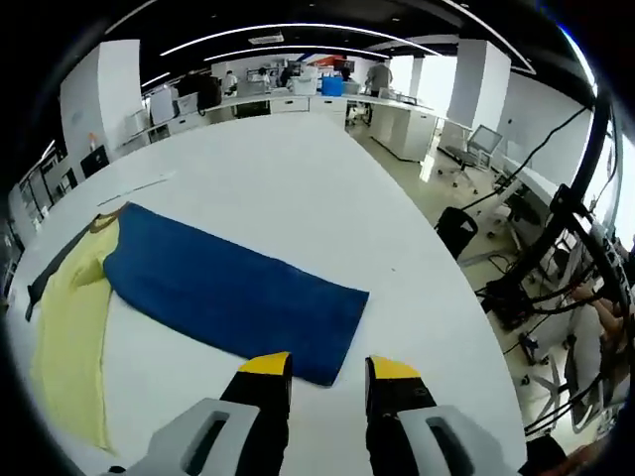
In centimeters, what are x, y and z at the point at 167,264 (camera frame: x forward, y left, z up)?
(19.7, 18.6, -0.8)

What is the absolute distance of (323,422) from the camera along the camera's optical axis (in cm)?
11.8

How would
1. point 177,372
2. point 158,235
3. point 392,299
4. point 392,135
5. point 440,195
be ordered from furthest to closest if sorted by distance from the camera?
point 392,135
point 440,195
point 158,235
point 392,299
point 177,372

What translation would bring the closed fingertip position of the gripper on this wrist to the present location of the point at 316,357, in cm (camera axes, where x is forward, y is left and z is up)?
(2.2, 1.8, -2.2)

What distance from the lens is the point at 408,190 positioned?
1921 mm

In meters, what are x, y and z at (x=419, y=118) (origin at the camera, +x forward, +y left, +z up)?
(2.020, -1.189, 1.757)

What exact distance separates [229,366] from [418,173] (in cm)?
269.7

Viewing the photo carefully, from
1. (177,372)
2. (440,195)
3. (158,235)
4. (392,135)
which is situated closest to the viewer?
(177,372)

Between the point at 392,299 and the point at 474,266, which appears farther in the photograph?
the point at 474,266

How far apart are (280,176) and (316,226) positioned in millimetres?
150

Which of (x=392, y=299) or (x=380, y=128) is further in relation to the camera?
(x=380, y=128)

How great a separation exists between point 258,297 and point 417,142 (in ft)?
9.562

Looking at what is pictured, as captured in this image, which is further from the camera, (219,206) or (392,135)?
(392,135)

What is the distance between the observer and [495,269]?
4.261ft

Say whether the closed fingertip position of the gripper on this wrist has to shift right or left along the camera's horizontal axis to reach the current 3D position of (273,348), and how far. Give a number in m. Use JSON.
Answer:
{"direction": "left", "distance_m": 0.052}

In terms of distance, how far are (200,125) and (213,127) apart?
149.1cm

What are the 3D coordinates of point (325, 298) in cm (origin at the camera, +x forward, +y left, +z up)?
(18.6, -0.1, -3.7)

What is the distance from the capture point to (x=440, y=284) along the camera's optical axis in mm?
204

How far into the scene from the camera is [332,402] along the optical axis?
129mm

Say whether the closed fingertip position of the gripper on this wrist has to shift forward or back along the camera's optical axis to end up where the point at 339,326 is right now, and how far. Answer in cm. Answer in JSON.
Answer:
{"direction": "forward", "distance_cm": 4.1}

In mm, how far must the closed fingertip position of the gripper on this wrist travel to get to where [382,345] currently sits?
53

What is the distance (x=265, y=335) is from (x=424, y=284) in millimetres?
164

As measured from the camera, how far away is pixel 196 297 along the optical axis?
0.576 ft

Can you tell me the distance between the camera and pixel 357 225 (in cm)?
25.9

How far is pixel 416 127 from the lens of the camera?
211.6cm

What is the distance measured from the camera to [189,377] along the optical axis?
12.7cm

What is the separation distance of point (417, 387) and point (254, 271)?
0.575 feet
